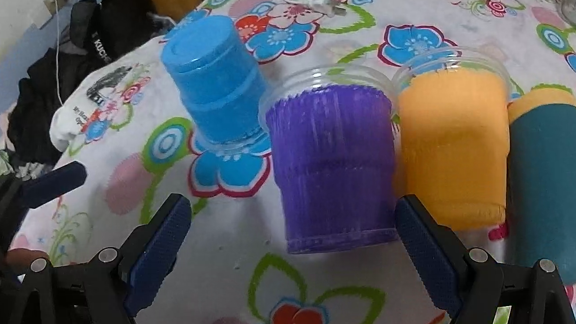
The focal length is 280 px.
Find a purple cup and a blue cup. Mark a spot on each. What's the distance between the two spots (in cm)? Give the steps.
Purple cup: at (328, 117), depth ≈ 11.7 cm
Blue cup: at (218, 79), depth ≈ 16.1 cm
Difference across the image ≈ 6.4 cm
Depth difference = 16.1 − 11.7 = 4.4 cm
Distance = √(difference across the image² + depth difference²) = √(6.4² + 4.4²) = 7.8 cm
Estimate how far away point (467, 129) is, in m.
0.106
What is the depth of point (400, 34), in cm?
24.0
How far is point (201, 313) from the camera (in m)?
0.132
